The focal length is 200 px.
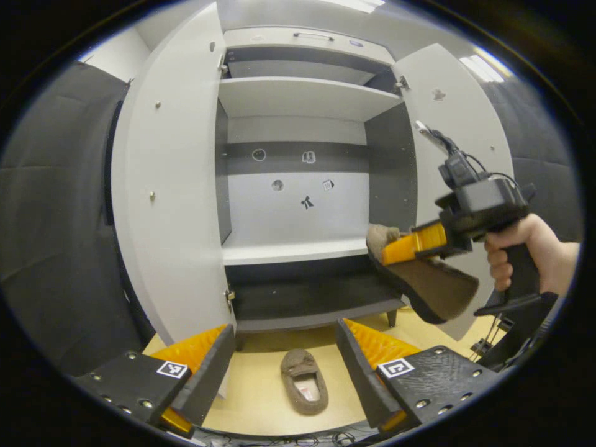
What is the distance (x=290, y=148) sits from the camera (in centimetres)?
60.0

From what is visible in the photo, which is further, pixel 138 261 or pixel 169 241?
pixel 169 241

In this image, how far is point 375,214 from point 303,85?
0.510 metres

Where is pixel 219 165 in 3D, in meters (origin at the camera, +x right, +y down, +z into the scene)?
(-0.194, -0.166, 0.448)

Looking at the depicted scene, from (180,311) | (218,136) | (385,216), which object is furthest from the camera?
(385,216)

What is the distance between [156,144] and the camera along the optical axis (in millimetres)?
127

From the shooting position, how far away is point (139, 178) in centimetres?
11.0

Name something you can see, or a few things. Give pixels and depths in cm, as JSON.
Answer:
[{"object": "dark bottom shelf", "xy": [304, 298], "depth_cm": 52.8}, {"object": "shoe cabinet", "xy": [292, 251], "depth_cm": 39.9}]

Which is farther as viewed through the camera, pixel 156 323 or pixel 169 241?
pixel 169 241

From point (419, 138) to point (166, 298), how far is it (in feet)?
2.020

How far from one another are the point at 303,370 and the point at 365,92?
0.804 m

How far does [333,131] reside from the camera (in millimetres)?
609

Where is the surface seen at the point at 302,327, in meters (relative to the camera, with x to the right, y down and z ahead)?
(0.015, 0.274, 0.403)

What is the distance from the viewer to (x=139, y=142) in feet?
0.334

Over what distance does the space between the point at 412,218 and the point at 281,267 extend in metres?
0.450

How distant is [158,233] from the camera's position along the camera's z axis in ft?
0.460

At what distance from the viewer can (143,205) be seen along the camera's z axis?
11.7 cm

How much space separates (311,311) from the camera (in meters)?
0.464
